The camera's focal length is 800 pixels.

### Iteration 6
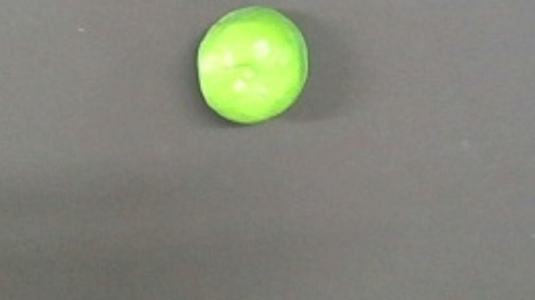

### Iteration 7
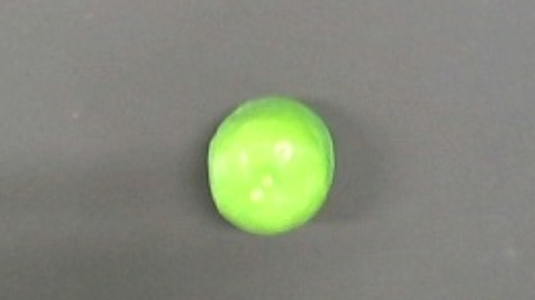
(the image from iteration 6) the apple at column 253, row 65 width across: 0.074 meters.
